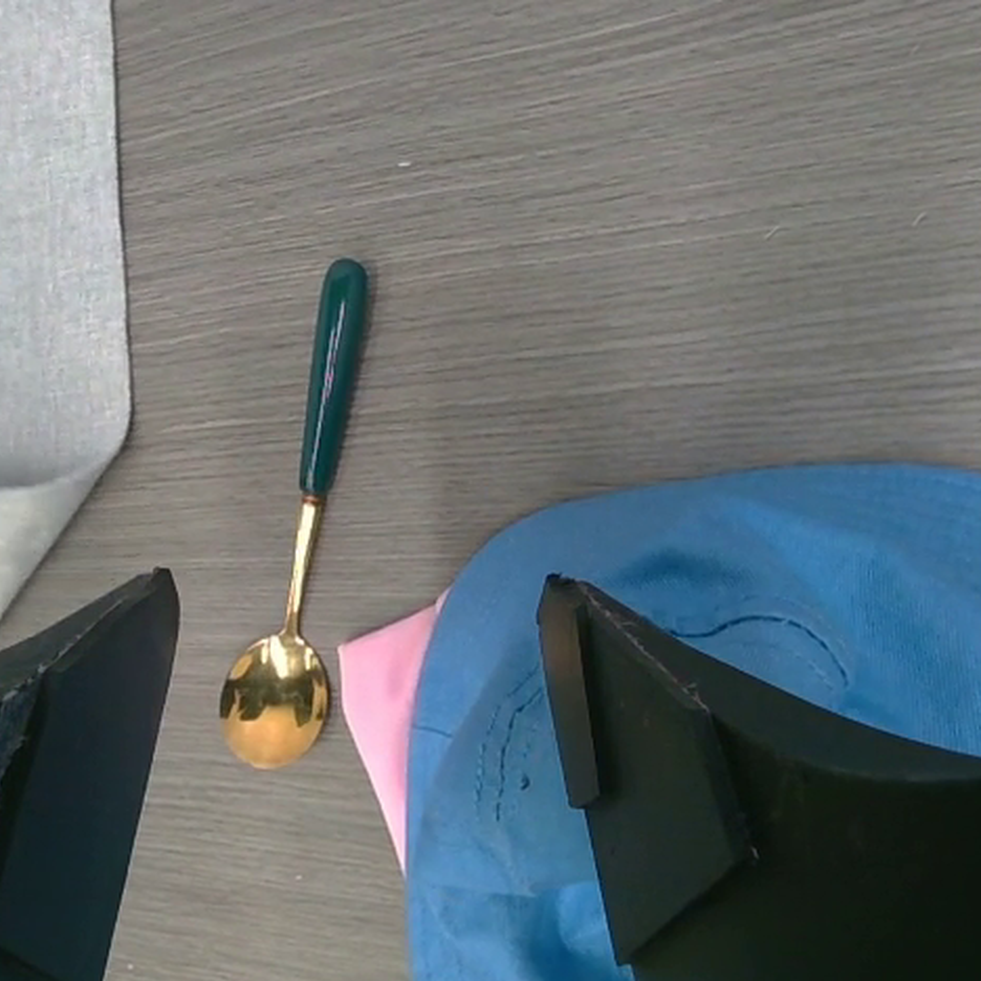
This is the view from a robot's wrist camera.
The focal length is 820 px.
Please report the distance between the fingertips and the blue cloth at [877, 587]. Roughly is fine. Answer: 107 millimetres
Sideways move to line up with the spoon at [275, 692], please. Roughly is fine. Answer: left 32 millimetres
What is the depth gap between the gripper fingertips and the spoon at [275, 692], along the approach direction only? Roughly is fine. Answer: 52 millimetres
